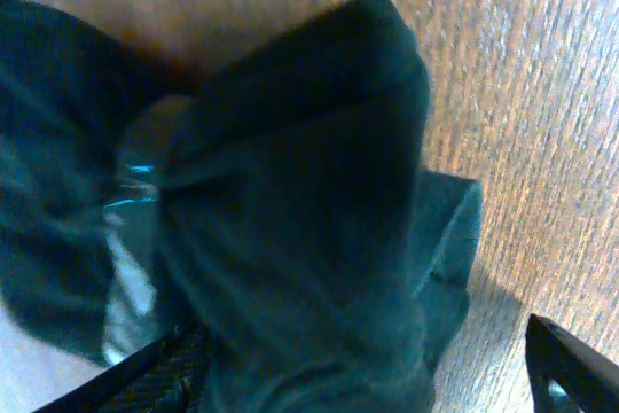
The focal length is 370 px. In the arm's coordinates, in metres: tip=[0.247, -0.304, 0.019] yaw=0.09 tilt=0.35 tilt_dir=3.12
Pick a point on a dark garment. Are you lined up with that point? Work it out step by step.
Dark garment: at (315, 240)
Going straight down, the gripper lands at: (351, 341)
Error right in the picture ≈ -0.006 m
Error up in the picture ≈ 0.031 m
Picture right, in the arm's axes = (cos(yaw), sin(yaw)) = (cos(0.09), sin(0.09)) = (0.996, 0.090)
Picture up, in the arm's axes = (-sin(yaw), cos(yaw)) = (-0.090, 0.996)
Move = error right · picture right + error up · picture up = -0.006 · (0.996, 0.090) + 0.031 · (-0.090, 0.996) = (-0.009, 0.030) m
New position = tip + move = (0.247, -0.304) + (-0.009, 0.030) = (0.238, -0.274) m
Length of the move = √((-0.009)² + 0.030²) = 0.031 m
Lined up (within 0.02 m)? 0.031 ≥ 0.02, so no
